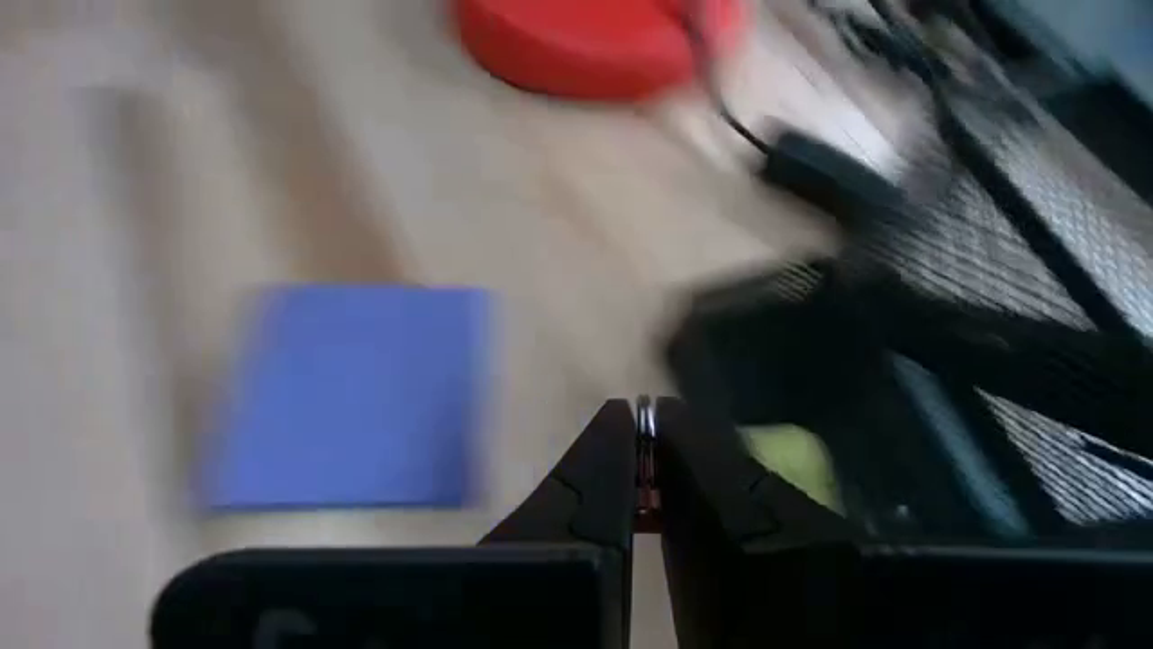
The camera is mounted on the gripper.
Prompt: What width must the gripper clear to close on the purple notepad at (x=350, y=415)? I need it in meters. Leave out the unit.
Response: 0.079

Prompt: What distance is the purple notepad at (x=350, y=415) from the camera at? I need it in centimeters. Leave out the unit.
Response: 18.4

